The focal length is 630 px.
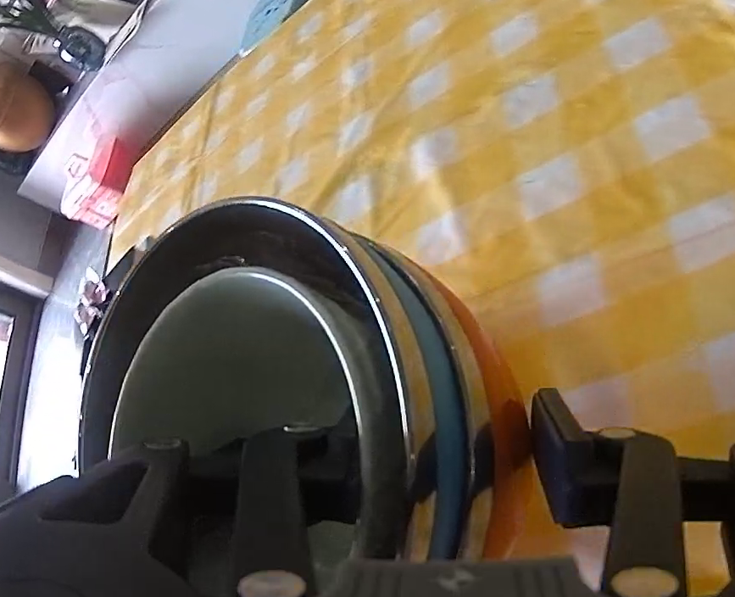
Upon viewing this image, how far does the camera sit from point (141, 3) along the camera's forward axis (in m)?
1.656

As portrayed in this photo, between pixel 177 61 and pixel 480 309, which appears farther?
pixel 177 61

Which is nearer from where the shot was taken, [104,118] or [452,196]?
[452,196]

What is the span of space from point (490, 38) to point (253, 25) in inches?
44.11

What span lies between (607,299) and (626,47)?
4.96 inches

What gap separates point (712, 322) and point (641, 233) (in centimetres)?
4.9

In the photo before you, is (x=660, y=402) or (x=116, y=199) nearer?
(x=660, y=402)

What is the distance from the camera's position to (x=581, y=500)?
0.309 feet

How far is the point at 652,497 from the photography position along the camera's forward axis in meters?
0.075

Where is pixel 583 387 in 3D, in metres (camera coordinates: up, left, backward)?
(-0.034, -0.081, -0.229)

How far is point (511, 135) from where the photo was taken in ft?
0.977

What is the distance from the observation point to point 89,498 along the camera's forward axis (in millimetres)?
80

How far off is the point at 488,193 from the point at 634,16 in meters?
0.114

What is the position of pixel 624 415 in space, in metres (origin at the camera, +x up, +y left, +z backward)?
(-0.043, -0.091, -0.213)

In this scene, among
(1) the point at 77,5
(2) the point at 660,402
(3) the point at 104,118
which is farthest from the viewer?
(3) the point at 104,118

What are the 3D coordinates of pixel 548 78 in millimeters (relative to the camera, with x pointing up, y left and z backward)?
(109, -88, -293)

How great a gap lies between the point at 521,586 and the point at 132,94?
2007 mm

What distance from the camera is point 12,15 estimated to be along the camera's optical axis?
1598 millimetres

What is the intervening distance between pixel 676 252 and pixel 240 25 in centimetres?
163.2

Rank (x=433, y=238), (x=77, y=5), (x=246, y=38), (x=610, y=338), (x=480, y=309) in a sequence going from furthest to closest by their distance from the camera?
(x=77, y=5) > (x=246, y=38) > (x=433, y=238) > (x=480, y=309) > (x=610, y=338)

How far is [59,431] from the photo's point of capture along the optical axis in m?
1.859

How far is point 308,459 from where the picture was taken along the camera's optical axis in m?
0.103

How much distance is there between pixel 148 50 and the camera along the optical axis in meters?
1.667
